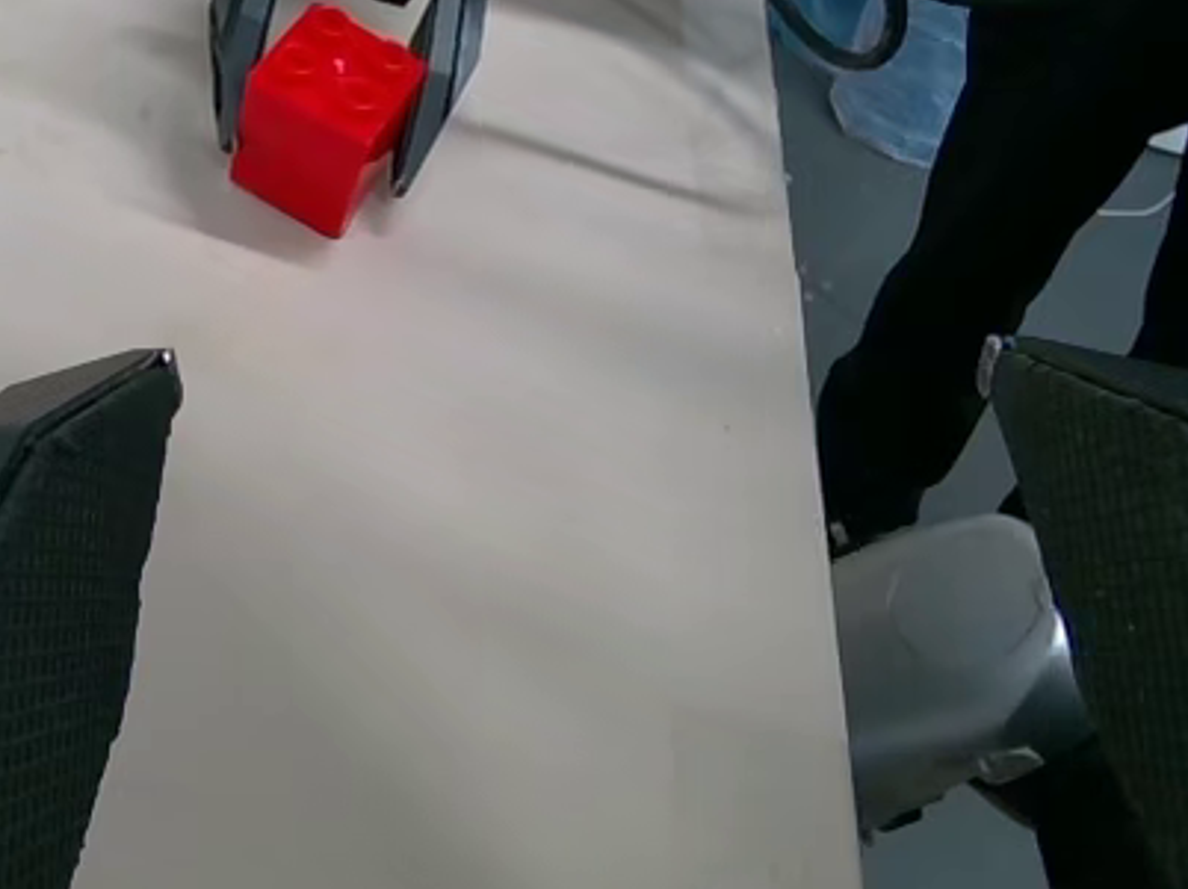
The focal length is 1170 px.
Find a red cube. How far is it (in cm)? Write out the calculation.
Pixel: (335, 90)
Endpoints: (271, 202), (366, 31)
Size in the image = √((366 - 271)² + (202 - 31)²) = 196 px
Physical size ≈ 4.8 cm
Depth = focal length · physical size / size in the image = 1170 · 4.8 / 196 = 28.7 cm
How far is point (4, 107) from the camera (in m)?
0.29
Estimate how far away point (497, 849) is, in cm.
18.2
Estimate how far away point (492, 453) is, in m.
0.24
